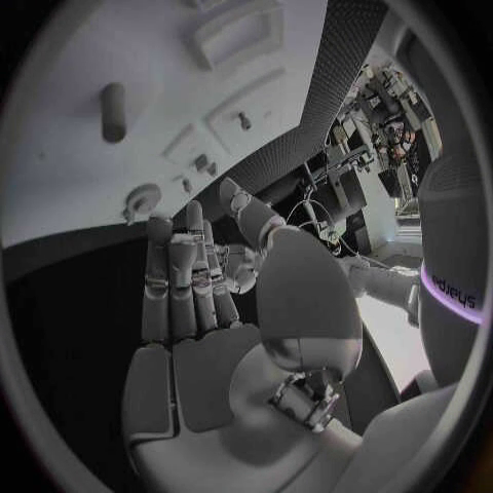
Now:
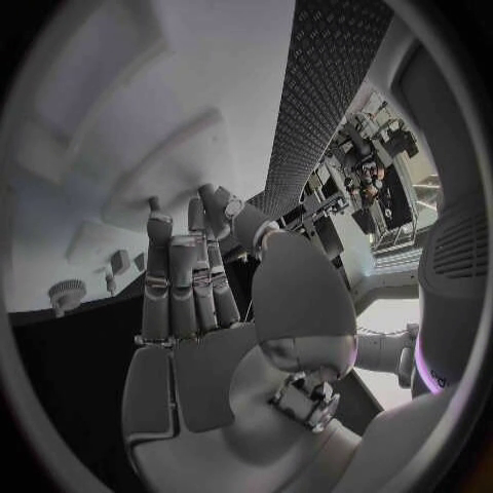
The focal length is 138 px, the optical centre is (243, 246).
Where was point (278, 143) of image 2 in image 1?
[310, 89]
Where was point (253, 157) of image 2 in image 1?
[294, 97]
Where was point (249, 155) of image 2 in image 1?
[292, 95]
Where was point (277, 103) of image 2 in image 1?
[311, 65]
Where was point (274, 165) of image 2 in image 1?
[306, 105]
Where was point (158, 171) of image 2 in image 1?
[249, 95]
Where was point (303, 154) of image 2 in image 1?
[327, 99]
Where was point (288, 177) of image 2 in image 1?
[315, 117]
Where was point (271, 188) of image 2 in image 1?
[303, 125]
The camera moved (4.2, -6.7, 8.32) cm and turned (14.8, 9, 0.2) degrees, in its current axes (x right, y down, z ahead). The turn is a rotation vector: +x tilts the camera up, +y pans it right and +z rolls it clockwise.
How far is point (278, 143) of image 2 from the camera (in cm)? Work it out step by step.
Match in image 1: (310, 89)
Lens distortion: too large to triangulate
Depth by eye ≈ 14.4 cm
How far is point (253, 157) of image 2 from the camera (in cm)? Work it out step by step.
Match in image 1: (294, 97)
Lens distortion: too large to triangulate
Depth by eye ≈ 13.9 cm
